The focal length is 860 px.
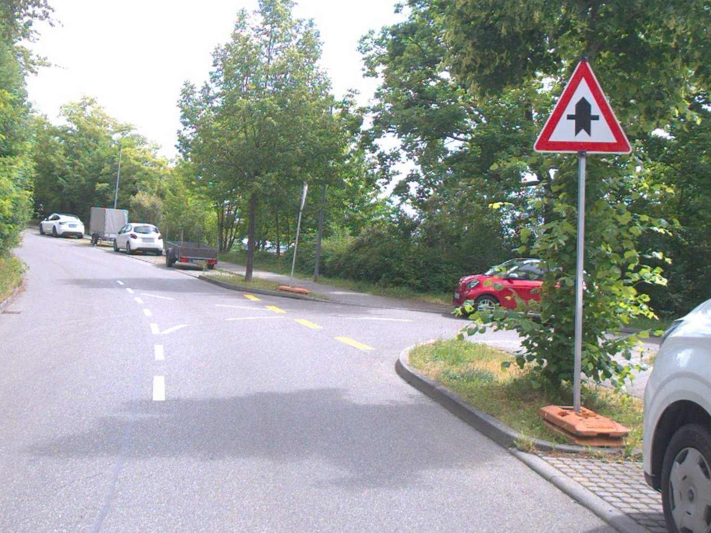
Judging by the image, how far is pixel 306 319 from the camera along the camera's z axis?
56.8 feet

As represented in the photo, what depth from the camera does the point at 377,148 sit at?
94.8 ft

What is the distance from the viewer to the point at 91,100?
6739 cm

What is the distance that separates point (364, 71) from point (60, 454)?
26.8 meters

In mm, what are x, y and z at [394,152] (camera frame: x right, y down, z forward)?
(1294, -3684, 29157)

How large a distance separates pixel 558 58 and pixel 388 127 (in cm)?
1889

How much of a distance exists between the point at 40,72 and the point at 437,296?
2208 cm

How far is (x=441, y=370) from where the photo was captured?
10331mm

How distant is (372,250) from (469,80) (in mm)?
19282

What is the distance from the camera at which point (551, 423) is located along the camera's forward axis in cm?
731

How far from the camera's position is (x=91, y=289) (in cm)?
2253

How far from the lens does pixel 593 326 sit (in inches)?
341

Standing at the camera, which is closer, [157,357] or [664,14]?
[664,14]

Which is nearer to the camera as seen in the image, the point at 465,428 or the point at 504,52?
the point at 465,428

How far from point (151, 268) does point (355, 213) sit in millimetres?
8254

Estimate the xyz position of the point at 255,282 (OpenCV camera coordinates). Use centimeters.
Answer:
(-316, 48, 2725)

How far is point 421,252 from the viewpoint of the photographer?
2699 centimetres

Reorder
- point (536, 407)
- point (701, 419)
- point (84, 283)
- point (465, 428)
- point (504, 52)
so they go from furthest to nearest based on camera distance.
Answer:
point (84, 283) > point (504, 52) > point (536, 407) > point (465, 428) > point (701, 419)

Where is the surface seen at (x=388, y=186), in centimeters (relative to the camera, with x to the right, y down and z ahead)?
(112, -261, 2952)

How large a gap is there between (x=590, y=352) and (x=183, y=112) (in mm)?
21619

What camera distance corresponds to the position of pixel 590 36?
29.5 feet

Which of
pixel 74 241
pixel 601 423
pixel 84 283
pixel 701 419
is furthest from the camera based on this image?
pixel 74 241

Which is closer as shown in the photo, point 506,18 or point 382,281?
point 506,18
